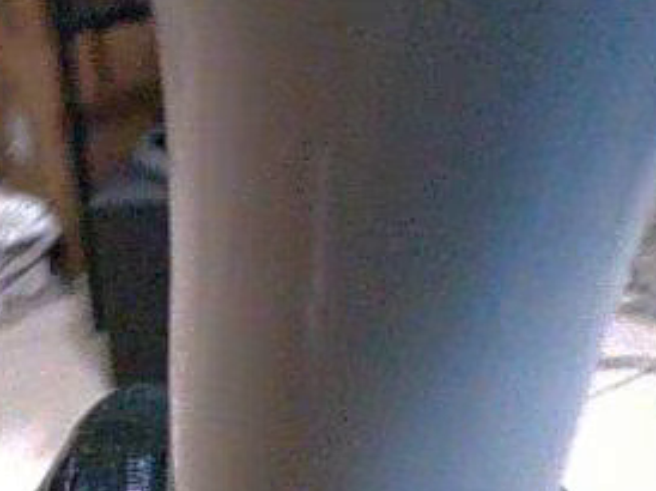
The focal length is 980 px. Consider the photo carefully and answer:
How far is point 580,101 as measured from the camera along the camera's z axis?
58 mm

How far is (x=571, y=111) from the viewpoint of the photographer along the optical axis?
0.06 m

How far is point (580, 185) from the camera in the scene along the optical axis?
6.0 centimetres

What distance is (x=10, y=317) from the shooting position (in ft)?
4.35

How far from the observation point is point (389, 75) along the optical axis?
0.06 m

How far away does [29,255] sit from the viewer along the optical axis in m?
1.36

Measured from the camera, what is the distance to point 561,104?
0.190 ft
